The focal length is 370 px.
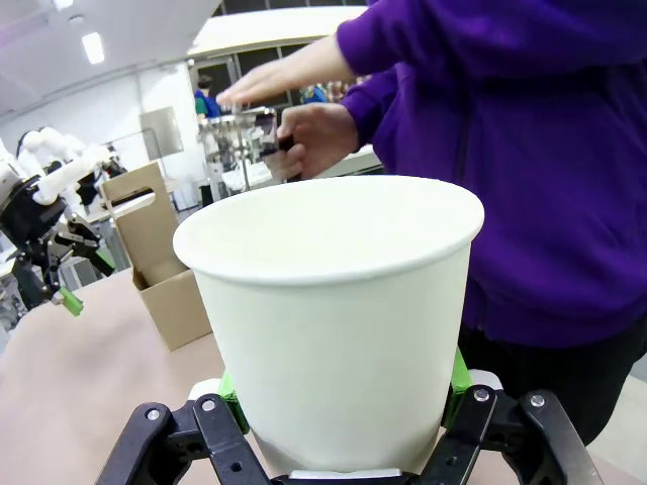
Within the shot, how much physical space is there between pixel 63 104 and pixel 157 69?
1707mm

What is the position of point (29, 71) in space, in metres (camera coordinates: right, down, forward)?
(-3.456, -2.111, 2.950)

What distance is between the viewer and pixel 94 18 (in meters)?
2.54

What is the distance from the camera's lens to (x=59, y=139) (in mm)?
1713

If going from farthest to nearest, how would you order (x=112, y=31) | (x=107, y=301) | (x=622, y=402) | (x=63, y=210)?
(x=112, y=31)
(x=622, y=402)
(x=107, y=301)
(x=63, y=210)

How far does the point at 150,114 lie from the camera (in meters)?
5.35

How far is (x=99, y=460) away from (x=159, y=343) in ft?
0.67

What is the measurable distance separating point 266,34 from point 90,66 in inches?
118.54

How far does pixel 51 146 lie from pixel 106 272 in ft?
6.03

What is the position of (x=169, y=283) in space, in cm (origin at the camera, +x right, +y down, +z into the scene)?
(-18.2, 3.9, 41.1)

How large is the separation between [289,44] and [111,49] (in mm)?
3207

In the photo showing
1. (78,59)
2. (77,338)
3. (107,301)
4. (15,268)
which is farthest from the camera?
(78,59)

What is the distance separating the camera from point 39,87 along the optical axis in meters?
3.73

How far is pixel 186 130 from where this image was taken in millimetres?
5703

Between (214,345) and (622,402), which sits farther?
(622,402)

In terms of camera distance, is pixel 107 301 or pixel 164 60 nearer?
pixel 107 301

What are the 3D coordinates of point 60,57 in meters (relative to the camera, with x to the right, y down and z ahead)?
(-3.068, -2.255, 3.075)

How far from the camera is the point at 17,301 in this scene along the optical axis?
1.70 meters

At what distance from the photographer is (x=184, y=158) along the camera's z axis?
5715 millimetres

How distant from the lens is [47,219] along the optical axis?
35.7cm

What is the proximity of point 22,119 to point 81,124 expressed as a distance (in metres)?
1.12

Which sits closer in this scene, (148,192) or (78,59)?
(148,192)

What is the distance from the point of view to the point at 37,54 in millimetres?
2640
